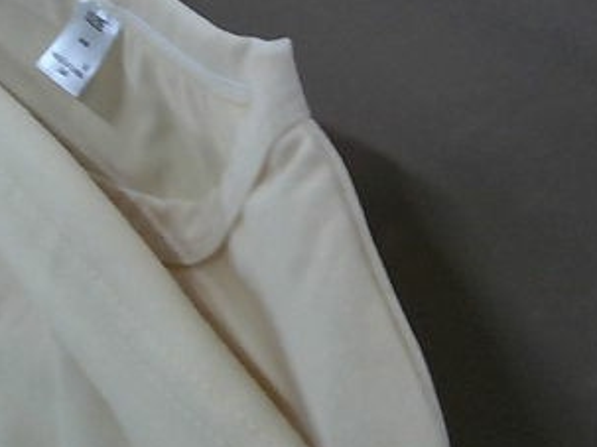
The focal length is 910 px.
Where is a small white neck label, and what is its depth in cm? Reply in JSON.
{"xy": [75, 52], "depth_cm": 24.6}
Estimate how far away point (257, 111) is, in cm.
20.9
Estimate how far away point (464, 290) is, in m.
0.244
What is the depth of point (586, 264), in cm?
23.2
